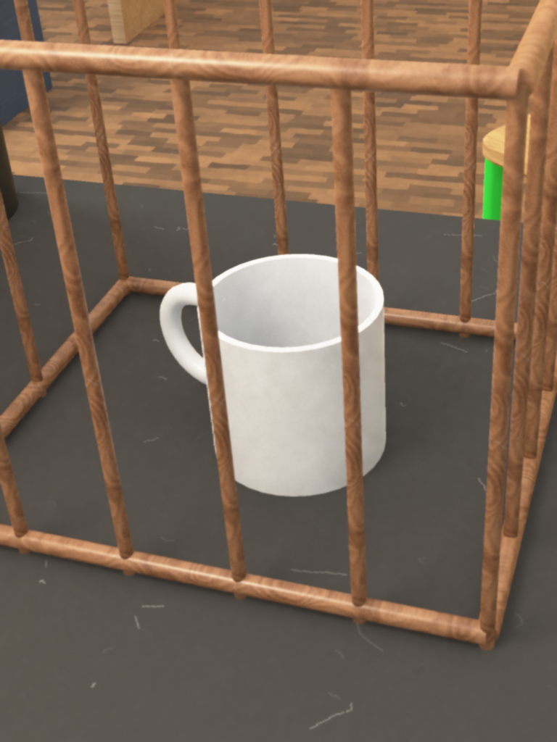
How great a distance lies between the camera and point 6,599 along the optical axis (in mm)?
451

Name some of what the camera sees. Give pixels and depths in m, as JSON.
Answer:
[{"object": "mug", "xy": [291, 382], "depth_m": 0.455}]

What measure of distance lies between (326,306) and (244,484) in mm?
90

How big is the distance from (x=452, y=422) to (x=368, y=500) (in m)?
0.066

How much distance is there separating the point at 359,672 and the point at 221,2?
3577 millimetres

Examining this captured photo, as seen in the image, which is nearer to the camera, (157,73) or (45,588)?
(157,73)

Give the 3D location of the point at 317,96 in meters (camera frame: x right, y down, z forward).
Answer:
(0.102, -0.725, 2.995)

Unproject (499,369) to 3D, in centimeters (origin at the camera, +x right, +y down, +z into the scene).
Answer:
(6.7, -0.1, 34.3)

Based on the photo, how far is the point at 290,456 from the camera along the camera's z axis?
477 millimetres

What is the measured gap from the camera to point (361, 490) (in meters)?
0.392

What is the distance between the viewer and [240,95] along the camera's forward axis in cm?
303.9

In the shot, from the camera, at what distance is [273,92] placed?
540 mm

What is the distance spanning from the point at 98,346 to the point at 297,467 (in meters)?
0.165

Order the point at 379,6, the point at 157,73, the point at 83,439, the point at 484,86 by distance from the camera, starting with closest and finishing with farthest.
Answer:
the point at 484,86 < the point at 157,73 < the point at 83,439 < the point at 379,6

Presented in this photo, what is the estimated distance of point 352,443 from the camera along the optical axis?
379 mm

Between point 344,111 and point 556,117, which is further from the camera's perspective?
point 556,117

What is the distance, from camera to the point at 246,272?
0.507m

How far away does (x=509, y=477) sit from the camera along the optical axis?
16.95 inches
